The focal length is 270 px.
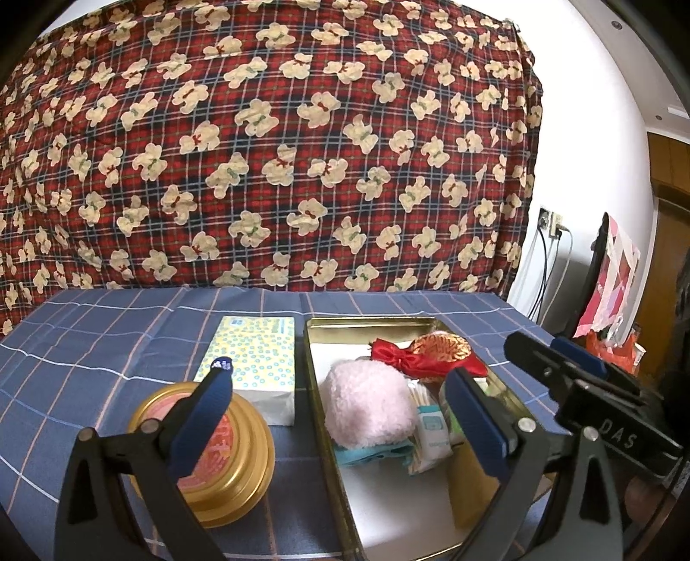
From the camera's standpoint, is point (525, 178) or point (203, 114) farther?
point (525, 178)

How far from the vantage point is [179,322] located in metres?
0.360

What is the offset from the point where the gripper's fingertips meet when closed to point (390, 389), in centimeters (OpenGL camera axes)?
(3.9, -3.4, -5.2)

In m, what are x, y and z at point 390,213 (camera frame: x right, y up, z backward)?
(0.110, 0.171, -0.530)

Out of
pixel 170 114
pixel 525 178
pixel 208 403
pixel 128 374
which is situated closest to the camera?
pixel 208 403

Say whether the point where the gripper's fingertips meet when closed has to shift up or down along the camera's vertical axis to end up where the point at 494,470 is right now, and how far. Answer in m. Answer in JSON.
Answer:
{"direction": "down", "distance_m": 0.019}

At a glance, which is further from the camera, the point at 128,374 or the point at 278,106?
the point at 278,106

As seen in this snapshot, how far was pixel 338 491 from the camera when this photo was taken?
0.131 m

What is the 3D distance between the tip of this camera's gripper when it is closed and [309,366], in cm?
12.7

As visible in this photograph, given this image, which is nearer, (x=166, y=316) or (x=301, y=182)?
(x=166, y=316)

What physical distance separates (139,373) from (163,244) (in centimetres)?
27.1

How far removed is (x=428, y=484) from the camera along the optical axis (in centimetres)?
17.1

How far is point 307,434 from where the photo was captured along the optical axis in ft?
0.727

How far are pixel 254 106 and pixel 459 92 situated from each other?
0.465 meters

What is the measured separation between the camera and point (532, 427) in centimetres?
5.8

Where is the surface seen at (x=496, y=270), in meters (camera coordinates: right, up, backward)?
(0.450, 0.069, -0.650)

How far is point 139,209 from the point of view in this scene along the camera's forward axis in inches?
14.49

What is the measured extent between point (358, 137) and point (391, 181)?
11.5 cm

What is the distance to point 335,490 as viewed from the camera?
140mm

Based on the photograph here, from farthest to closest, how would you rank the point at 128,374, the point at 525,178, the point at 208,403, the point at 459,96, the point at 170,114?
the point at 525,178 → the point at 459,96 → the point at 170,114 → the point at 128,374 → the point at 208,403

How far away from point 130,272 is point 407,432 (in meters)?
0.554

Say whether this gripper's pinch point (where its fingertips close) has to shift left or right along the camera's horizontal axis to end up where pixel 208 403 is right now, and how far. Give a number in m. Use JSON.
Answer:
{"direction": "left", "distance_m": 0.044}

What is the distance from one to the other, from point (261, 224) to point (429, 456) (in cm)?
43.9

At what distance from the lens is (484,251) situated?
62.7 cm

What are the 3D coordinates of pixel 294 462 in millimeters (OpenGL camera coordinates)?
(-37, -143, -191)

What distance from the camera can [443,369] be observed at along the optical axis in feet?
0.732

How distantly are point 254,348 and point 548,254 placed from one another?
95.7 centimetres
